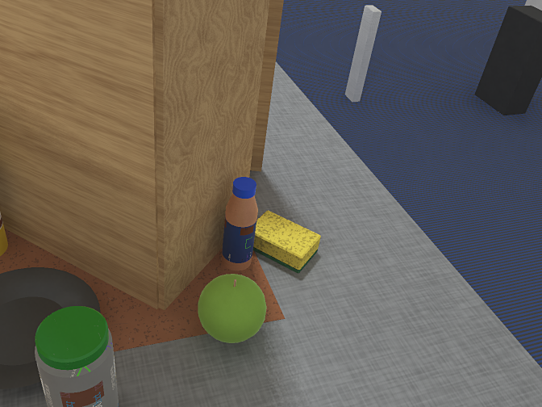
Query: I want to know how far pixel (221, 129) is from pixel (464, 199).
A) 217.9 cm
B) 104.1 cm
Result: A
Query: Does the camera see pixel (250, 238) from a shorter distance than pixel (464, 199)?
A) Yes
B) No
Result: A
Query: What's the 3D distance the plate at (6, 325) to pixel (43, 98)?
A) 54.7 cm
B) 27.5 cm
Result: B
